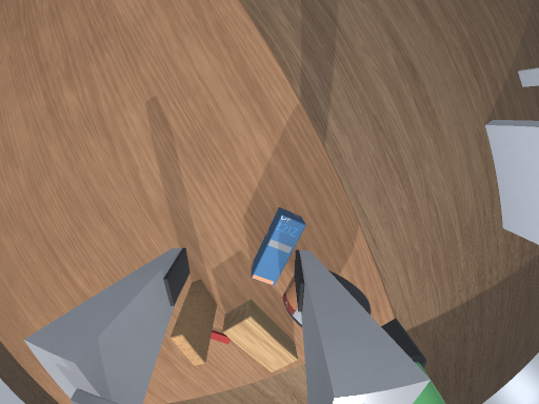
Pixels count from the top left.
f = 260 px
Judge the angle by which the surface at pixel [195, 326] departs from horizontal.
90 degrees
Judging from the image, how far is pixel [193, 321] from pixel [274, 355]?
11.5 cm
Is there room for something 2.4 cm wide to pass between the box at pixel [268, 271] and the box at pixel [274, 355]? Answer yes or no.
yes
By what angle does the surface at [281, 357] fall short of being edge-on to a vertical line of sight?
90 degrees
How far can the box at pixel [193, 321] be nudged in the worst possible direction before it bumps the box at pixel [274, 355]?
1.6 cm
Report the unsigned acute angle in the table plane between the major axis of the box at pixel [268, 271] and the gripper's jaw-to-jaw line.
66 degrees
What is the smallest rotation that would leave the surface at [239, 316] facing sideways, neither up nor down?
1 degree
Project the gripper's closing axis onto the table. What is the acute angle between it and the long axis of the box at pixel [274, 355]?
54 degrees
